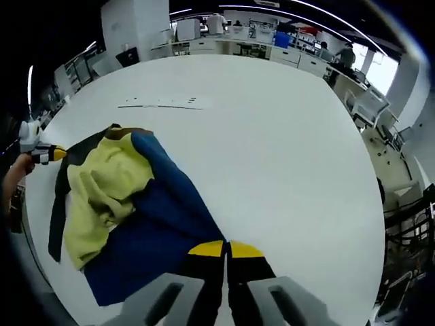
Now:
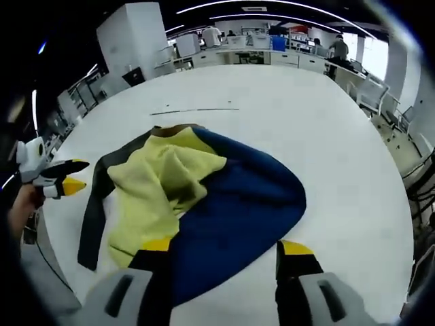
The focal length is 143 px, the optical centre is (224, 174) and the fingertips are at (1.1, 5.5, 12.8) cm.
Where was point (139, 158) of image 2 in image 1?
[92, 160]
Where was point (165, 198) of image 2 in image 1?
[93, 212]
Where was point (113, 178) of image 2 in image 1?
[68, 180]
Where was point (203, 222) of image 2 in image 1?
[125, 239]
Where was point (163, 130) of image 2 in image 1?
[113, 132]
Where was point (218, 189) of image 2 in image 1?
[140, 210]
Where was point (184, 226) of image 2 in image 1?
[112, 240]
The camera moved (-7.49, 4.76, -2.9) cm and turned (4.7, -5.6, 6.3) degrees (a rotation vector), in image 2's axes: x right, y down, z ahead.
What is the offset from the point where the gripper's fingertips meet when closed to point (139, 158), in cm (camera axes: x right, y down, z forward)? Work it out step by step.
Match in image 1: (92, 160)
Lens distortion: too large to triangulate
Depth ≈ 24.9 cm
Right of the camera ≈ -17.0 cm
Down from the camera ≈ -3.2 cm
Offset = (right, down, depth) - fingertips = (-17.0, -3.2, 24.9) - (1.1, 5.5, 12.8) = (-18.1, -8.7, 12.1) cm
Between the fingers? no
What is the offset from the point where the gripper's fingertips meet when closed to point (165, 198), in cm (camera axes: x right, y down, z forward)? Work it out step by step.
Match in image 1: (93, 212)
Lens distortion: too large to triangulate
Depth ≈ 15.0 cm
Right of the camera ≈ -6.6 cm
Down from the camera ≈ 2.7 cm
Offset = (right, down, depth) - fingertips = (-6.6, 2.7, 15.0) - (1.1, 5.5, 12.8) = (-7.7, -2.8, 2.2) cm
Between the fingers? no
